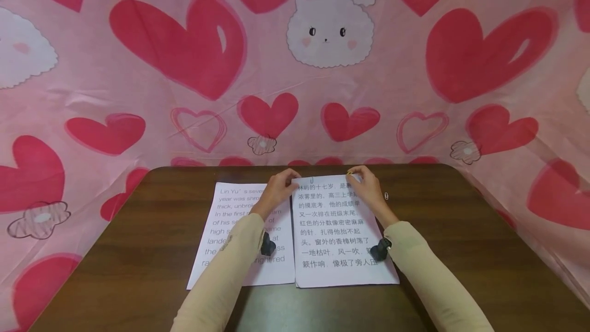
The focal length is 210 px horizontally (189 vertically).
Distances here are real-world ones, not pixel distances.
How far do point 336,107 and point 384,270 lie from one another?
0.437 m

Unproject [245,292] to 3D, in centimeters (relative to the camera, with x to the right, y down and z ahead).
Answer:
(-9.8, 27.8, 41.8)

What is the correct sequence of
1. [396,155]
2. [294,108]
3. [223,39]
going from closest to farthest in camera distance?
[223,39], [294,108], [396,155]

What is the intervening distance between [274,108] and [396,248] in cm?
44.5

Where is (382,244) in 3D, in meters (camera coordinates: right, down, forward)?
(0.176, 0.180, 0.436)

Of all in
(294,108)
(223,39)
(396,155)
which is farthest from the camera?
(396,155)

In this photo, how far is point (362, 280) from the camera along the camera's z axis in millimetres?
431

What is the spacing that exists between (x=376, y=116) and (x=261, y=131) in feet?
1.045

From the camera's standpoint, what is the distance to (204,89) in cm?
51.3

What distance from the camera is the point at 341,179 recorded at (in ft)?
1.910

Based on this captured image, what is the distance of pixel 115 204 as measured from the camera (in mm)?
570

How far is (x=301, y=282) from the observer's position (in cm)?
42.7

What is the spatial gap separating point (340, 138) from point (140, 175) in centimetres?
61.6

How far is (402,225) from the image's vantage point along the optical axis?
42.6 cm

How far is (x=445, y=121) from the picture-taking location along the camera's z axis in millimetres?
603

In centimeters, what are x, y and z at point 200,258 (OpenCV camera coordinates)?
(-20.7, 22.5, 46.3)

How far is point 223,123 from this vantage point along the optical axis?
58.2cm

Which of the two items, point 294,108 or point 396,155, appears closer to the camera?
point 294,108

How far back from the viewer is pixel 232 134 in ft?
2.004

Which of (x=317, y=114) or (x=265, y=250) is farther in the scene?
(x=317, y=114)

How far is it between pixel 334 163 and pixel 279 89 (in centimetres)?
32.8

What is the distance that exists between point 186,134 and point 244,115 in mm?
193

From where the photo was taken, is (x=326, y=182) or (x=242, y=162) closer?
(x=326, y=182)
